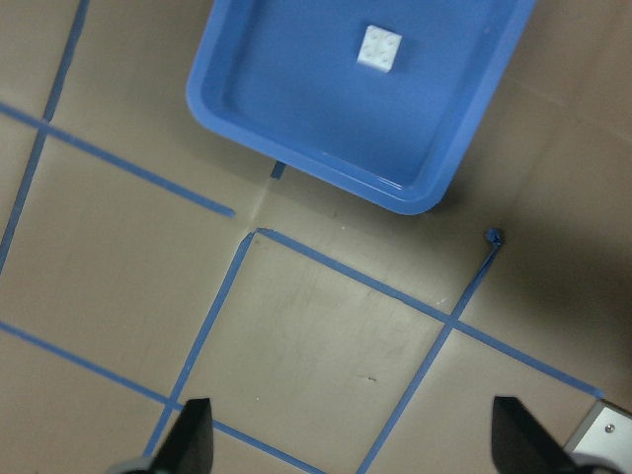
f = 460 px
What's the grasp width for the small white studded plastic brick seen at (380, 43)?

3.2 cm

